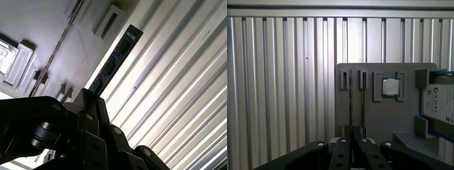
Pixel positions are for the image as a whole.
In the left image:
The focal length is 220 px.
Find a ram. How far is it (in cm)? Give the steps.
Location: (118, 56)
Edges: (93, 93), (137, 28)
Span in the image = sqrt((137 - 93)^2 + (93 - 28)^2) = 78 px
Physical span ≈ 5.0 cm
Depth = focal length * physical span / span in the image = 220 * 5.0 / 78 = 14.1 cm
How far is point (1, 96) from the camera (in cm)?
29.2
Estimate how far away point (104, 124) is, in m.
0.126
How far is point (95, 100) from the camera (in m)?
0.147
